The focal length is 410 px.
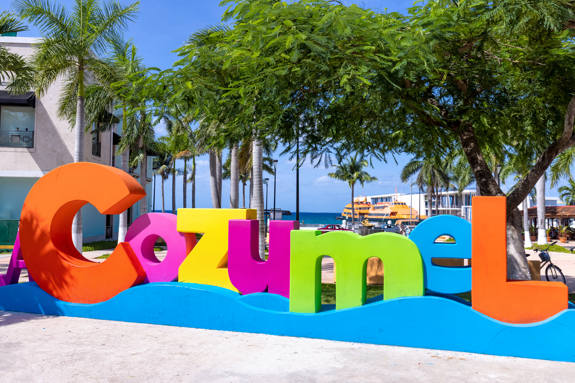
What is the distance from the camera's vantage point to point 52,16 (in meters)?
13.9

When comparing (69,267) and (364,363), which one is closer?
(364,363)

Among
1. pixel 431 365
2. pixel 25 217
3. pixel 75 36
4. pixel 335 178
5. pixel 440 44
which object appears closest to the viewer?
pixel 431 365

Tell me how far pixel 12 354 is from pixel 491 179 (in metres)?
9.08

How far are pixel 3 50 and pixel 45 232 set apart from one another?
8203 millimetres

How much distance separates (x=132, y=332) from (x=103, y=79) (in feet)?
40.2

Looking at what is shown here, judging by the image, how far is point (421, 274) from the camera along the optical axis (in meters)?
6.05

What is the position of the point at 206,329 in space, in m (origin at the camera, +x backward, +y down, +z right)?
(-6.79, 2.31, -1.36)

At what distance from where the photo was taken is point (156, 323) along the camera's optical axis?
7.09 m

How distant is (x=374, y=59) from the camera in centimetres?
622

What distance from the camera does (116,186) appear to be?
23.6 feet

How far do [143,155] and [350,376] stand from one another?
19332 millimetres

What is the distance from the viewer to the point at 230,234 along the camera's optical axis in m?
7.07

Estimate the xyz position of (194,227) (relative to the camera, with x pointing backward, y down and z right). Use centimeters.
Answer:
(-747, 66, -171)

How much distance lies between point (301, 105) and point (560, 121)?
5471 mm

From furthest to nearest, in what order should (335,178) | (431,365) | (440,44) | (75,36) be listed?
(335,178), (75,36), (440,44), (431,365)

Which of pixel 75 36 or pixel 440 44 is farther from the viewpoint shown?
pixel 75 36

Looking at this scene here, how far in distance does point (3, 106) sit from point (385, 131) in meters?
21.2

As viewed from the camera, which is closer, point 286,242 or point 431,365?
point 431,365

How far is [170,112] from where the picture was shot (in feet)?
33.6

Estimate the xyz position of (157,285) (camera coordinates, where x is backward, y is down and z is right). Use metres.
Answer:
(-7.11, 1.64, -2.27)

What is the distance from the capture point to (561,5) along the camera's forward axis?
19.0 ft

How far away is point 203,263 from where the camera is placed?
733 cm
